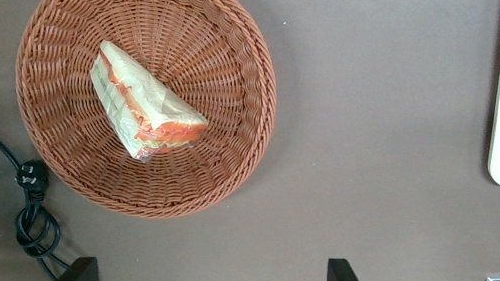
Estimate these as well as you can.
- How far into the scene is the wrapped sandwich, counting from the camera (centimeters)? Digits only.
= 36.7
